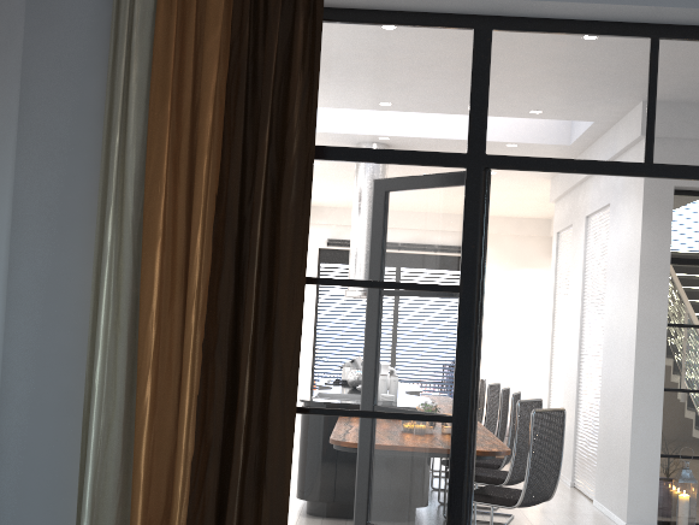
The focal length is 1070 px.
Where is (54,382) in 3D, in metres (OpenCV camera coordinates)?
(-1.11, 0.45, 4.01)

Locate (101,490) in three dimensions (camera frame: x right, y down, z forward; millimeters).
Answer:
(-914, 841, 3901)

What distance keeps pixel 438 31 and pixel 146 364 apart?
1.74 meters

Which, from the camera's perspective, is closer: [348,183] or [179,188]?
[179,188]

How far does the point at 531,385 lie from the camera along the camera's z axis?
1660 centimetres

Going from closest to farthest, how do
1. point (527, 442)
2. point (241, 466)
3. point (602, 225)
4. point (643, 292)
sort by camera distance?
point (241, 466) < point (527, 442) < point (643, 292) < point (602, 225)

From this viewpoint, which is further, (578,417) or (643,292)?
(578,417)

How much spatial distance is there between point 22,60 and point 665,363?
6007mm

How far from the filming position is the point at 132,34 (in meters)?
4.03

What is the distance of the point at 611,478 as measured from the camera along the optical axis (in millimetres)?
8824

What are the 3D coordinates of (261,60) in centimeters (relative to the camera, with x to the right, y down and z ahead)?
(-33, -75, 399)

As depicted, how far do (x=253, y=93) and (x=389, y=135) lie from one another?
591 mm

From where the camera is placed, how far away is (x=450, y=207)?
423 cm

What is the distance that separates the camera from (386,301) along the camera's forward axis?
4218mm

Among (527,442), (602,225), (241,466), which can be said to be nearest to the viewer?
(241,466)

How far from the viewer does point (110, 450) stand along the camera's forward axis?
3.91 metres

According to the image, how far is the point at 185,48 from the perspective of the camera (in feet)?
13.2

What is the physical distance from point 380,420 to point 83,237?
1346mm

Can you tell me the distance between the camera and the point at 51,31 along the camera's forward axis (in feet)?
13.4

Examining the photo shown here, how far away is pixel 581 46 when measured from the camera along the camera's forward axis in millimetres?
4264

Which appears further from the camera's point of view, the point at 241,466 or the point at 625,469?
the point at 625,469

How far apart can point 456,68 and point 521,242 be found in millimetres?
12710

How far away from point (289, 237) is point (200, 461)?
2.90 feet
